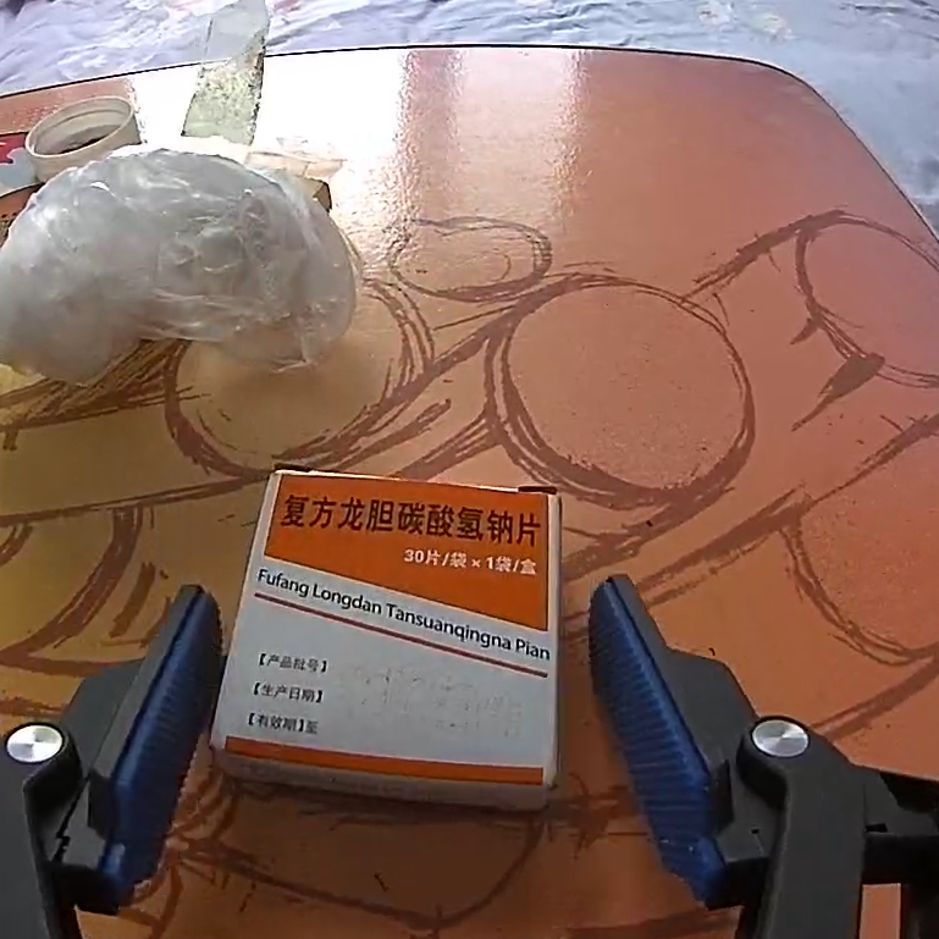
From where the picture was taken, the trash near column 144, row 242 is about 5.4 in away.
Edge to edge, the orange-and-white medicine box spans 1.9 in.
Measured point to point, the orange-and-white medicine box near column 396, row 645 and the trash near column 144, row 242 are 3.5 in apart.
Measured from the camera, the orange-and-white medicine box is 4.1 in away.
